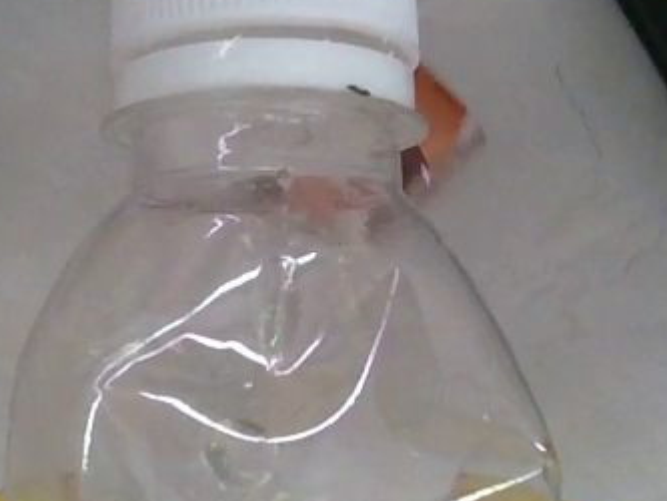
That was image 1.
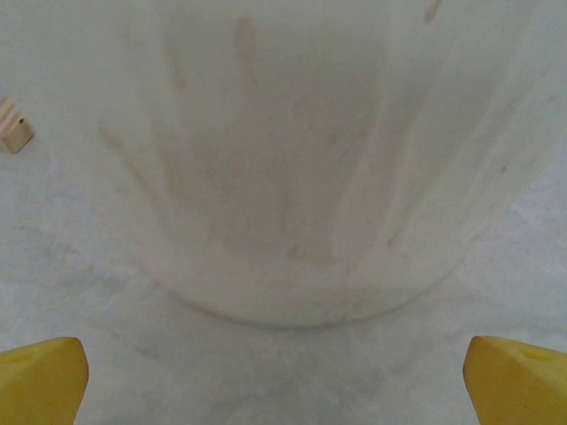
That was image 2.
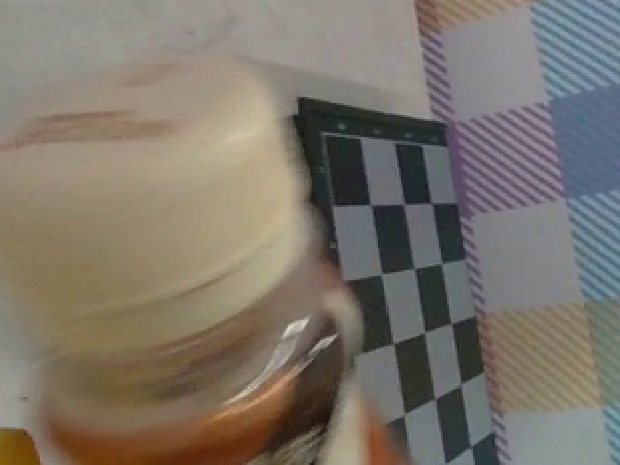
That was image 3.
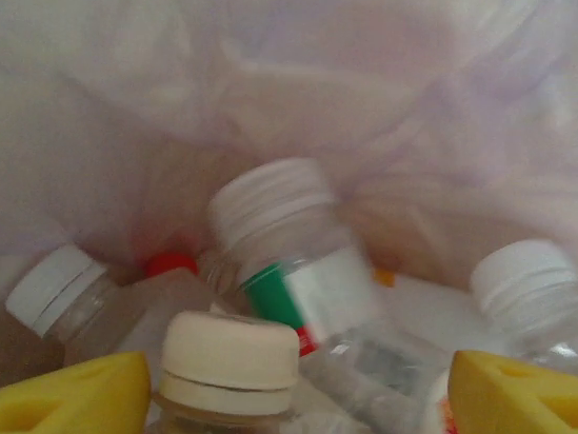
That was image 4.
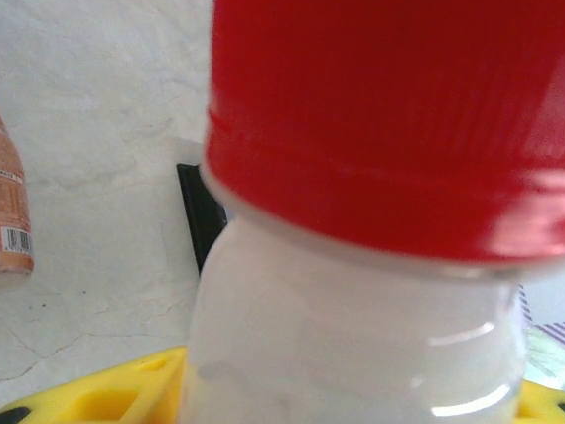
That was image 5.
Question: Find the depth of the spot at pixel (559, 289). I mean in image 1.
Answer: 31.8 cm

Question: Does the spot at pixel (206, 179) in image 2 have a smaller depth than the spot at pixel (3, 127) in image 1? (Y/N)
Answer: Y

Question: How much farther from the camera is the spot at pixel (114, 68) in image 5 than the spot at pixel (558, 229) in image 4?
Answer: 27.6 cm

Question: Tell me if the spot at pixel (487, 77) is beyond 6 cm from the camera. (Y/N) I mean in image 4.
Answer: Y

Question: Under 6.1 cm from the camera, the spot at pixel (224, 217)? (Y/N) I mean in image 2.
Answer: N

